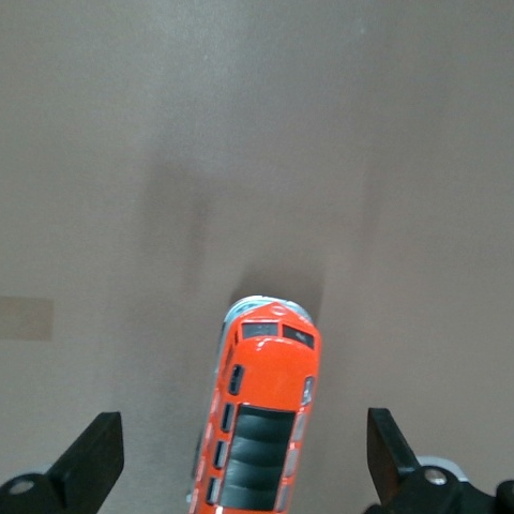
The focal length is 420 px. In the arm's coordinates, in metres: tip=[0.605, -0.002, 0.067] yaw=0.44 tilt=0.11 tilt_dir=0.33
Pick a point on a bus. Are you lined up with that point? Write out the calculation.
Bus: pixel (261, 412)
Where the gripper would land: (244, 396)
Error right in the image ≈ 0.007 m
Error up in the image ≈ -0.008 m
Image right, in the arm's axes = (cos(yaw), sin(yaw)) = (cos(0.44), sin(0.44)) = (0.905, 0.426)
Image up, in the arm's axes = (-sin(yaw), cos(yaw)) = (-0.426, 0.905)
Move = error right * image right + error up * image up = 0.007 * (0.905, 0.426) + (-0.008) * (-0.426, 0.905) = (0.010, -0.004) m
Goal = tip + move = (0.605, -0.002) + (0.010, -0.004) = (0.615, -0.006) m
Distance to move = sqrt(0.010^2 + (-0.004)^2) = 0.011 m
Lined up (within 0.02 m)? 0.011 < 0.02, so yes
